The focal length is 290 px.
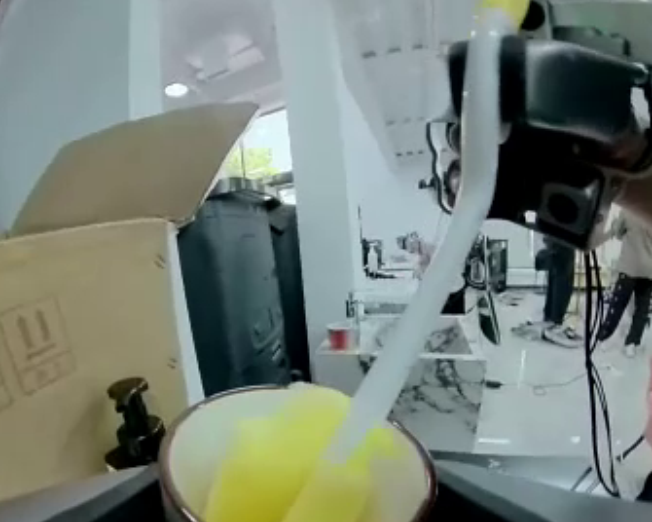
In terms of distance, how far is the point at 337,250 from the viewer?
1.30 m

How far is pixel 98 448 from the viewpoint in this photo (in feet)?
0.63

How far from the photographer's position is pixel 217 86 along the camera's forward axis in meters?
3.30

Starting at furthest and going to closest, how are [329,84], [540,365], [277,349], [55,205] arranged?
[540,365] > [329,84] > [277,349] > [55,205]

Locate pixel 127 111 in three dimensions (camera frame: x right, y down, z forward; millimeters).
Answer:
(-392, -328, 515)

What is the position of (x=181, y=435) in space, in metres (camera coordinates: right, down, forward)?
(-0.044, 0.053, 0.073)

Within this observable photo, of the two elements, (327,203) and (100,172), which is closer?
(100,172)

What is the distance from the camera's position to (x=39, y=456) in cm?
13.7

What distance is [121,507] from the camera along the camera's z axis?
1.87 inches

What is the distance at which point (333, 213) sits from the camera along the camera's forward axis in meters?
1.29

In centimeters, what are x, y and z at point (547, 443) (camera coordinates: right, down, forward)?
(140.6, 101.9, 137.3)

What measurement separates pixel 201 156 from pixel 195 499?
1.350 feet

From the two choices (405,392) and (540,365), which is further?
(540,365)

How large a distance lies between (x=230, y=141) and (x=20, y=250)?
0.995ft

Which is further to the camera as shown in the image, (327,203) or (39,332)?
(327,203)

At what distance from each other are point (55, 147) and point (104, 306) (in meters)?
0.75

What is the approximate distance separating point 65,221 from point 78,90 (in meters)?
0.45

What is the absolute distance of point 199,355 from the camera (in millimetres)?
805

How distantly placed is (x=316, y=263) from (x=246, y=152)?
143.08 inches

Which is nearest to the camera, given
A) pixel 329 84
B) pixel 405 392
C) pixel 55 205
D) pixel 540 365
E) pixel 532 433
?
pixel 55 205

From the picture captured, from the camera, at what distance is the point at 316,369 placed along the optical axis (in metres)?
0.79

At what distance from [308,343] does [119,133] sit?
3.744 feet

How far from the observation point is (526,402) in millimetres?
1809
